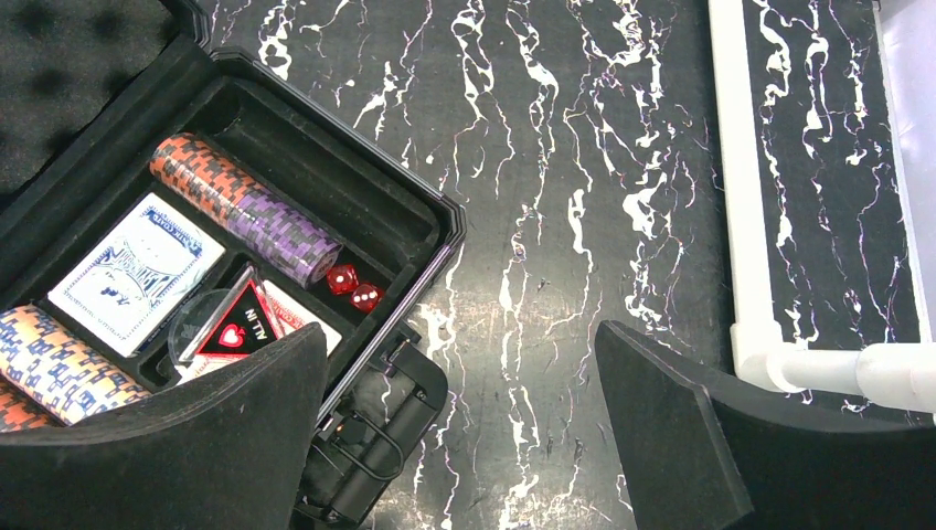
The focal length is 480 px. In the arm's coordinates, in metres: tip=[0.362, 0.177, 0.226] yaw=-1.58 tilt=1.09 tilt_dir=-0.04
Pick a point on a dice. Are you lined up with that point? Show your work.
Dice: at (342, 275)
Where the gripper would land, going straight down: (446, 357)
Error right in the image ~ -0.073 m
Error up in the image ~ 0.055 m
Image right, in the arm's axes = (cos(yaw), sin(yaw)) = (cos(-1.58), sin(-1.58)) = (-0.009, -1.000)
Image up, in the arm's axes = (-sin(yaw), cos(yaw)) = (1.000, -0.009)
Move = error right * image right + error up * image up = -0.073 * (-0.009, -1.000) + 0.055 * (1.000, -0.009) = (0.056, 0.073) m
New position = tip + move = (0.362, 0.177) + (0.056, 0.073) = (0.418, 0.250) m
Distance to move = sqrt(0.056**2 + 0.073**2) = 0.092 m
Lined up (within 0.02 m)? 0.092 >= 0.02, so no
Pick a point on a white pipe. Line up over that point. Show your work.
White pipe: at (885, 372)
Where the gripper would land, going straight down: (446, 357)
Error right in the image ~ 0.220 m
Error up in the image ~ -0.015 m
Image right, in the arm's axes = (cos(yaw), sin(yaw)) = (cos(-1.58), sin(-1.58)) = (-0.009, -1.000)
Image up, in the arm's axes = (-sin(yaw), cos(yaw)) = (1.000, -0.009)
Move = error right * image right + error up * image up = 0.220 * (-0.009, -1.000) + (-0.015) * (1.000, -0.009) = (-0.017, -0.220) m
New position = tip + move = (0.362, 0.177) + (-0.017, -0.220) = (0.345, -0.043) m
Distance to move = sqrt((-0.017)**2 + (-0.220)**2) = 0.221 m
Already lined up (within 0.02 m)? 0.221 >= 0.02, so no
